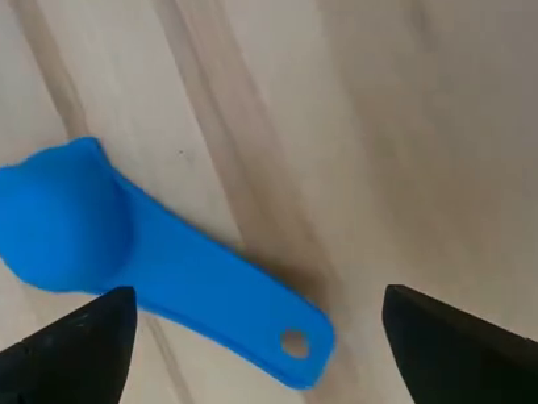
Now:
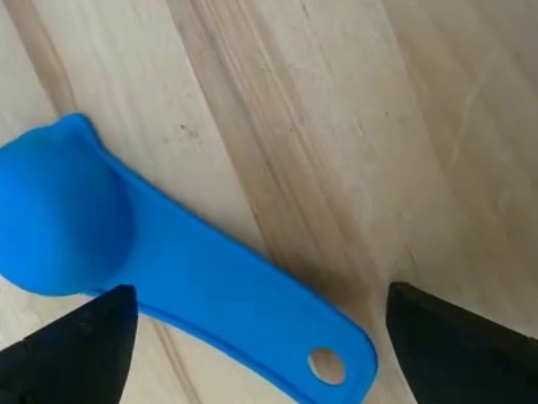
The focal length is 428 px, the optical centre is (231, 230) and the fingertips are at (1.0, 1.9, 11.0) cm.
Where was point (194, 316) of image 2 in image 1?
[184, 305]
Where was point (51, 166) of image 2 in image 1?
[64, 179]
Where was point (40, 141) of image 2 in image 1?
[54, 158]
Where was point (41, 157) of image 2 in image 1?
[55, 171]
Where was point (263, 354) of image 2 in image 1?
[241, 334]
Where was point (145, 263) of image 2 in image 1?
[143, 264]
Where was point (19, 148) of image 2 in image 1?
[34, 163]
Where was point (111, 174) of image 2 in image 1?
[116, 188]
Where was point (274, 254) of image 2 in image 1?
[251, 253]
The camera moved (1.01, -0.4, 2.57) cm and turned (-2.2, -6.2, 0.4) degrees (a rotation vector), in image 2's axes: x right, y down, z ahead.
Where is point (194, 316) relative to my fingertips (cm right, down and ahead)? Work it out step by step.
Match in image 1: (184, 305)
Lens distortion: small
Without the rotation = (184, 305) rotated by (2.2, 6.2, -0.4) degrees = (231, 288)
Shift in x = 231 − 194 = 37 px
Pixels from centre = 231 − 231 = 0 px
Depth = (focal length × move right − pixels from centre × move ahead) ÷ shift = (428 × 1.01 − 0 × 2.57) ÷ 37 = (432.28 − 0) ÷ 37 = 432.28 ÷ 37 = 11.7 cm
Right of the camera = (x − centre x) × depth ÷ focal length = (194 − 231) × 11.7 ÷ 428 = -1.0 cm
Down from the camera = (y − centre y) × depth ÷ focal length = (316 − 230) × 11.7 ÷ 428 = 2.4 cm
From the fingertips = (right, down, depth) − fingertips = (-1.0, 2.4, 11.7) − (1.0, 1.9, 11.0) = (-2.0, 0.5, 0.7) cm
Between the fingers? maybe
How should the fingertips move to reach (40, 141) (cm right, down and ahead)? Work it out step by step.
Match in image 1: (54, 158)
Lens distortion: small
Without the rotation = (54, 158) rotated by (2.2, 6.2, -0.4) degrees = (105, 145)
Shift in x = 105 − 40 = 65 px
Pixels from centre = 105 − 231 = -126 px
Depth = (focal length × move right − pixels from centre × move ahead) ÷ shift = (428 × 1.01 − (-126) × 2.57) ÷ 65 = (432.28 − (-323.82)) ÷ 65 = 756.1 ÷ 65 = 11.6 cm
Right of the camera = (x − centre x) × depth ÷ focal length = (40 − 231) × 11.6 ÷ 428 = -5.2 cm
Down from the camera = (y − centre y) × depth ÷ focal length = (141 − 230) × 11.6 ÷ 428 = -2.4 cm
From the fingertips = (right, down, depth) − fingertips = (-5.2, -2.4, 11.6) − (1.0, 1.9, 11.0) = (-6.2, -4.3, 0.6) cm
Between the fingers? no
